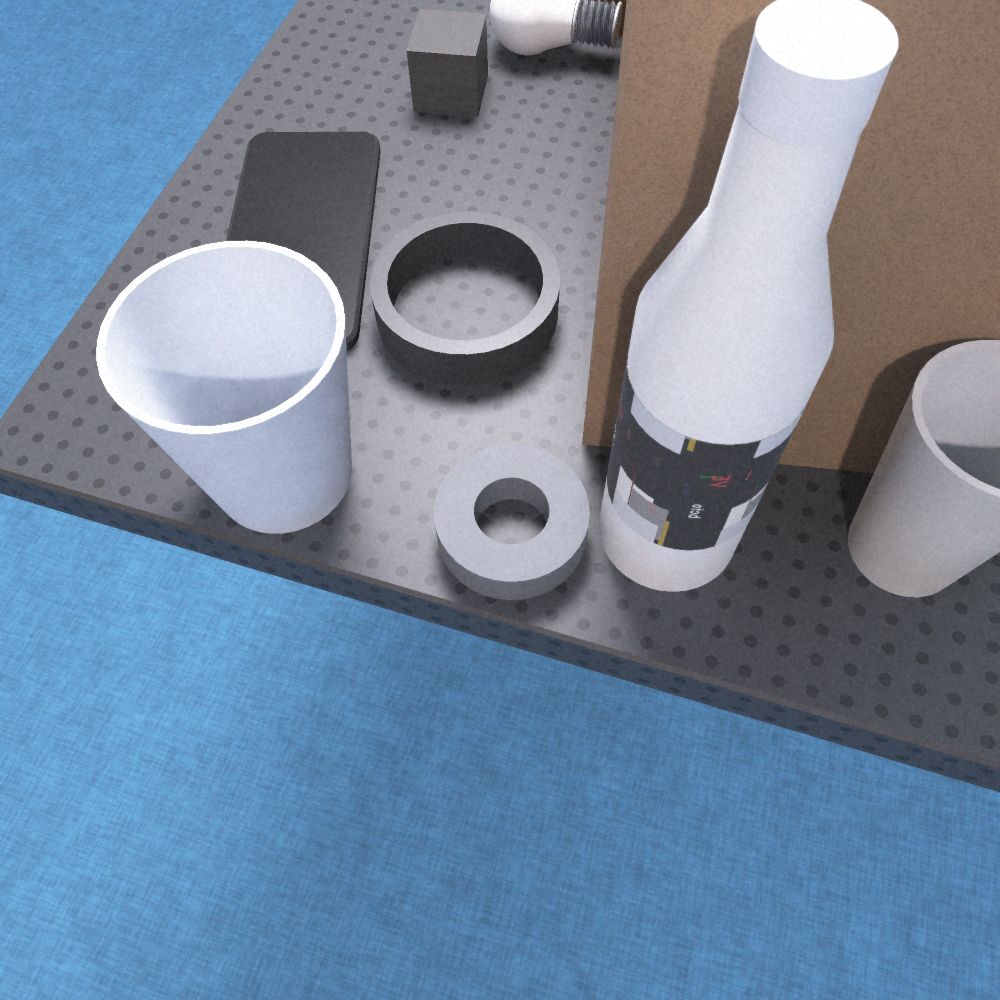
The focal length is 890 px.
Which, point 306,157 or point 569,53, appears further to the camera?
point 569,53

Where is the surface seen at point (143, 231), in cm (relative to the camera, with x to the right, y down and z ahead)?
(-19.4, -14.6, 48.7)

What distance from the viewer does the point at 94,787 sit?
113.6cm

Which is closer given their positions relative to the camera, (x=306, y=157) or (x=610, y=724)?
(x=306, y=157)

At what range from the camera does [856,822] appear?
3.615 feet

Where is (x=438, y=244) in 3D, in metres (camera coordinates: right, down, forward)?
(-0.032, -0.132, 0.462)

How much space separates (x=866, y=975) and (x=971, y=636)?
845mm

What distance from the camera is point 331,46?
564 millimetres

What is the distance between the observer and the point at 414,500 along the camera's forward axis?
40.3cm

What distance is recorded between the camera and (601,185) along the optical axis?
50.0cm

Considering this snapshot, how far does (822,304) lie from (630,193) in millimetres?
75

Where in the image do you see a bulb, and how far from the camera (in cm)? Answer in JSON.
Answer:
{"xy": [554, 23], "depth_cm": 52.5}

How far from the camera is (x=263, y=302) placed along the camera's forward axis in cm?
36.5

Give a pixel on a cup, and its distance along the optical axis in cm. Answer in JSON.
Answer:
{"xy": [237, 366], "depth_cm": 39.0}

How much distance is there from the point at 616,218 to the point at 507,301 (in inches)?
6.60

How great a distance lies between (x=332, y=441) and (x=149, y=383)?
7.5 cm

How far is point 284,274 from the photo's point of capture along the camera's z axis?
1.149ft

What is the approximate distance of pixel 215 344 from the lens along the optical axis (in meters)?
0.376

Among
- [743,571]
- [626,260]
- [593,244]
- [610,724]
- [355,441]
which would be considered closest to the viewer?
[626,260]
